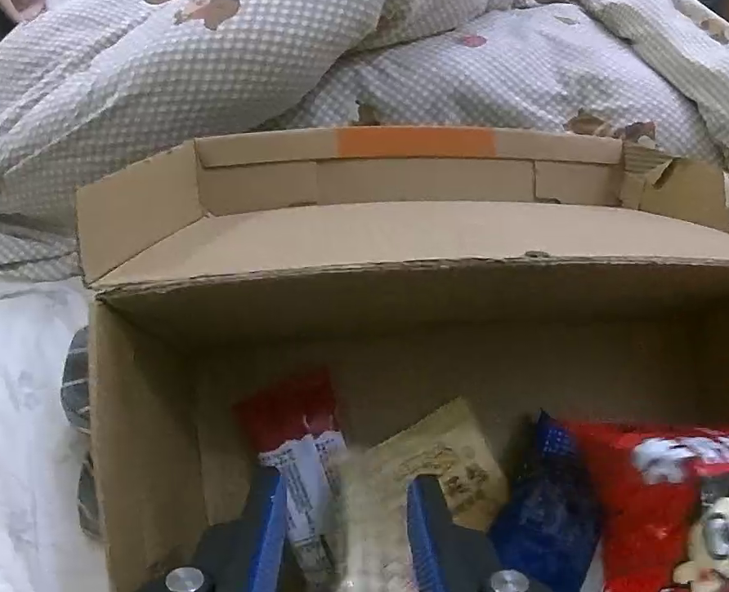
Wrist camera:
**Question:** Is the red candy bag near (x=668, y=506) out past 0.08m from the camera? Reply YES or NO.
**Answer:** YES

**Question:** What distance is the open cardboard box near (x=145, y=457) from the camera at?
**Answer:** 0.141m

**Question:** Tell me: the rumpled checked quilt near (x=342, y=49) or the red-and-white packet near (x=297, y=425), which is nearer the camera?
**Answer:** The red-and-white packet

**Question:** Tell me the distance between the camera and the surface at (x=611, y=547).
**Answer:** 0.156m

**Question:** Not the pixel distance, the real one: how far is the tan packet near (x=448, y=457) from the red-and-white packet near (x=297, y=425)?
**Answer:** 0.065m

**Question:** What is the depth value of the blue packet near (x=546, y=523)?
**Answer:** 0.180m

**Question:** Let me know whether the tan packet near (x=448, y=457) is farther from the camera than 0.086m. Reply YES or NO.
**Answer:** YES

